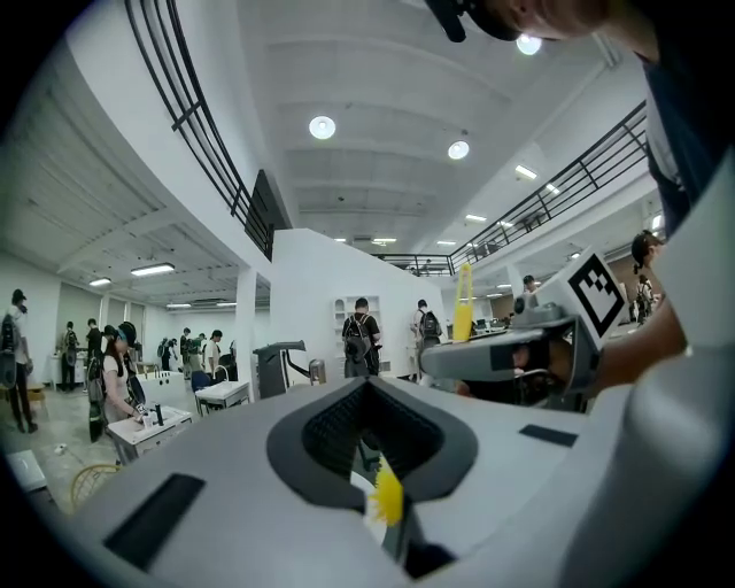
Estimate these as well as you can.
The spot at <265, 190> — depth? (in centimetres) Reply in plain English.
504 cm from the camera.
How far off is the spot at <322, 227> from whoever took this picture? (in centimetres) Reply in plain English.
754 cm.
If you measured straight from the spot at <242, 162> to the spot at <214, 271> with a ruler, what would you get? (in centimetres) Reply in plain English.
Estimated: 224 cm.
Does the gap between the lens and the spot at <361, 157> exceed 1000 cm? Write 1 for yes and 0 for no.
0
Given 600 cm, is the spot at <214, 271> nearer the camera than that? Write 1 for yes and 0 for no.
1
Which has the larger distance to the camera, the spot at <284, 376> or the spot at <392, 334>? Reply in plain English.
My answer is the spot at <392, 334>.
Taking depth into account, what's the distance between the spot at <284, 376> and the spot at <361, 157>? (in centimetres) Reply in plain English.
They're about 602 cm apart.
